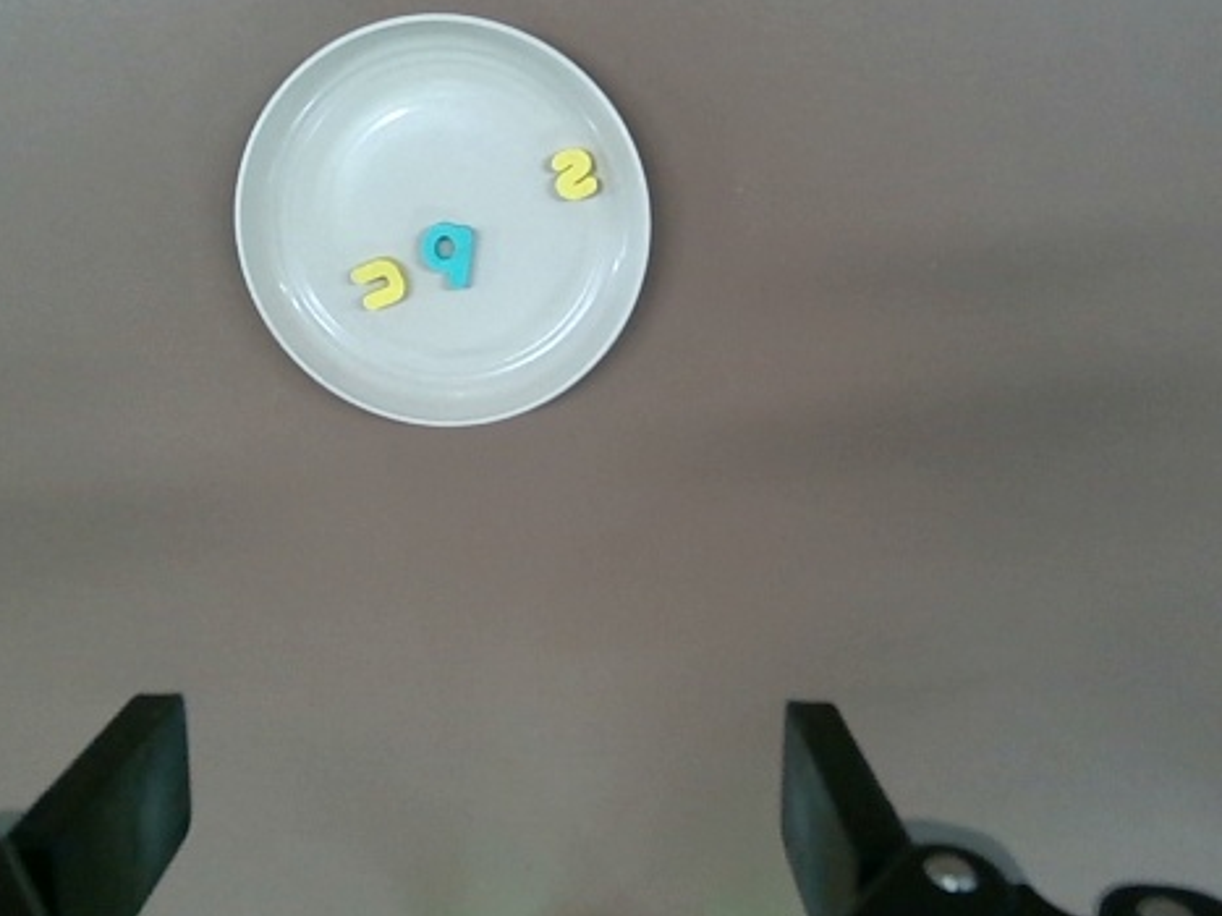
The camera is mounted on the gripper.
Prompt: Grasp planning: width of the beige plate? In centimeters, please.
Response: I'd put it at 20.0 centimetres.

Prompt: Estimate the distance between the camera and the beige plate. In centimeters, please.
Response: Close to 48.5 centimetres.

